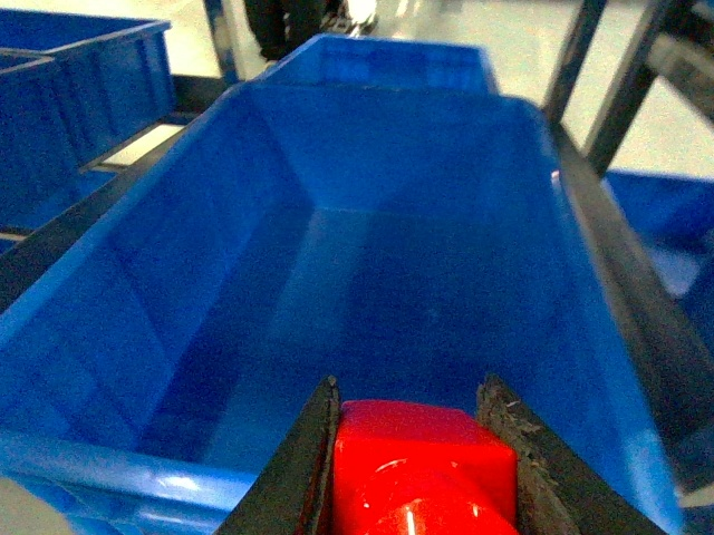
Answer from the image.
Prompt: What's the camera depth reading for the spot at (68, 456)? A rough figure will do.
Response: I'd say 18 centimetres.

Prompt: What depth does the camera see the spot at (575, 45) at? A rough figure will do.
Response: Around 79 centimetres.

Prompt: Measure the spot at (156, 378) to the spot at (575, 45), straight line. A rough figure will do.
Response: Close to 86 centimetres.

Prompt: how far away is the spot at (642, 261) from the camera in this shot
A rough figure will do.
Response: The camera is 53 centimetres from the spot at (642, 261).

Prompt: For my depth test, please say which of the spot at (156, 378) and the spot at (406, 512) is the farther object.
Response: The spot at (156, 378) is further.

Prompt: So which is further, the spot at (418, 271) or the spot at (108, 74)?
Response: The farther one is the spot at (108, 74).

